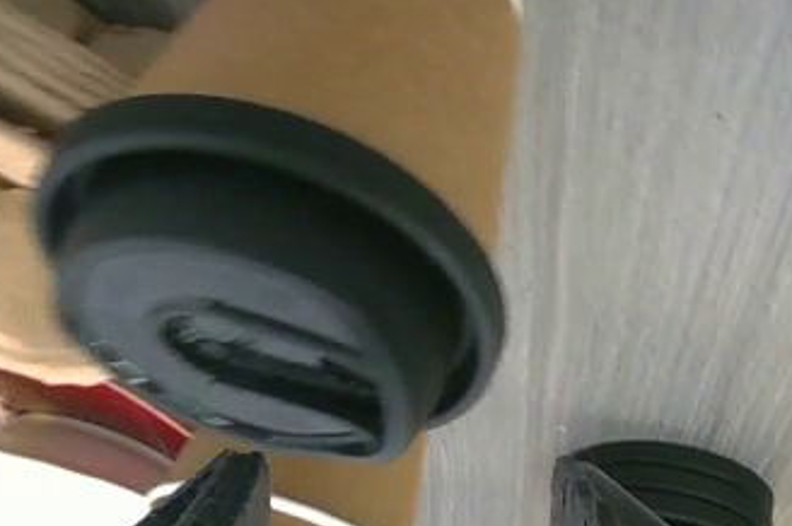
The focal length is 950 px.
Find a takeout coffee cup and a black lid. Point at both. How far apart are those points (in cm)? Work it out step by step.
Takeout coffee cup: at (269, 228), depth ≈ 14.2 cm
Black lid: at (264, 276), depth ≈ 14.3 cm
Difference across the image ≈ 0.7 cm
Depth difference = 14.3 − 14.2 = 0.1 cm
Total distance = √(difference across the image² + depth difference²) = √(0.7² + 0.1²) = 0.7 cm
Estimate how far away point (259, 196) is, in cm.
14.3
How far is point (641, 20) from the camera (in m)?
0.213
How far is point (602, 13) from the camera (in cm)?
21.4
